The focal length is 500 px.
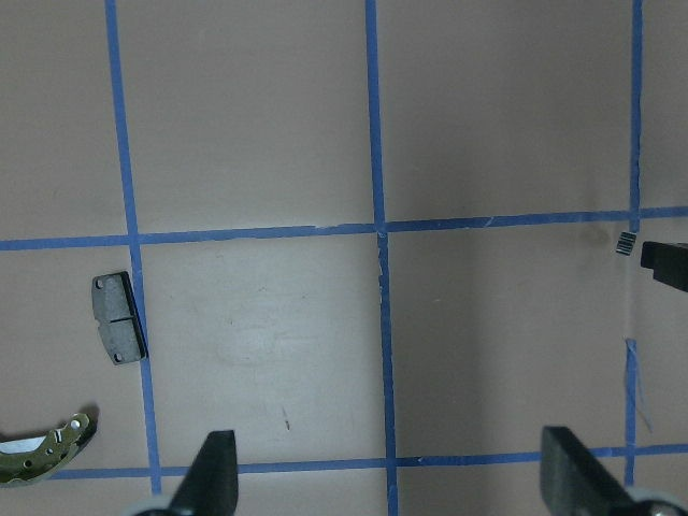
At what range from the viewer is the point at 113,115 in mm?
470

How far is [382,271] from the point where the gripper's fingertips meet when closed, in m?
0.328

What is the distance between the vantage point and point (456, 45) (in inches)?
18.13

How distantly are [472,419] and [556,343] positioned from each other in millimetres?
112

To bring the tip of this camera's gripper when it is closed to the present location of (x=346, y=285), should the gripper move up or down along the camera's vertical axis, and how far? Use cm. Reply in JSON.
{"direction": "up", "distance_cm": 3.3}

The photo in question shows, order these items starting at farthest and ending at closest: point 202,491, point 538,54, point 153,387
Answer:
point 153,387 → point 538,54 → point 202,491

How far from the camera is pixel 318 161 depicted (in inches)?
18.63

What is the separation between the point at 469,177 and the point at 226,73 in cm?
24.8

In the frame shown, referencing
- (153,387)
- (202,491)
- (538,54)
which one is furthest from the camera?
(153,387)

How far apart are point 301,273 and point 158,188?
0.522 feet

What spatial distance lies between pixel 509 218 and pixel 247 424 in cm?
32.8

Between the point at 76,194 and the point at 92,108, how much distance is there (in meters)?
0.083

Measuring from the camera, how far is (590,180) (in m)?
0.472

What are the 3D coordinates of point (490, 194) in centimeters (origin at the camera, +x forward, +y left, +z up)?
(47.5, -13.7, 6.3)

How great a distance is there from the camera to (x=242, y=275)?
48.6 centimetres

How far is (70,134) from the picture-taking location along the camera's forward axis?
47.3 centimetres

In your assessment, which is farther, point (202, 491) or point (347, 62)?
point (347, 62)

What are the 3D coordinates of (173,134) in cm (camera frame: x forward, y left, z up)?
(47.2, 16.4, 11.9)

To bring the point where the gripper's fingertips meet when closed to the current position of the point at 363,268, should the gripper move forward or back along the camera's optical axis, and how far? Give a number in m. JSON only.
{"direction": "forward", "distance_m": 0.324}

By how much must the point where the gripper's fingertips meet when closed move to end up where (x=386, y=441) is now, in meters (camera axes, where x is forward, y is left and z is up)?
(0.343, -0.028, -0.125)

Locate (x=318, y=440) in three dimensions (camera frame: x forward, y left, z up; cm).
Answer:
(50.4, 2.8, -18.2)

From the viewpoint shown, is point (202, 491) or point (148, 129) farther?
point (148, 129)

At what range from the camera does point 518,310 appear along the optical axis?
0.487 meters

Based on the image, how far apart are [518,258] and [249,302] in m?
0.264

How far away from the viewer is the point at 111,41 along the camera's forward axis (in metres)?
0.463

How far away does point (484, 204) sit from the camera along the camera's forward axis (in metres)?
0.476

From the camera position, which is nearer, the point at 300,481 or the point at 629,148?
the point at 629,148
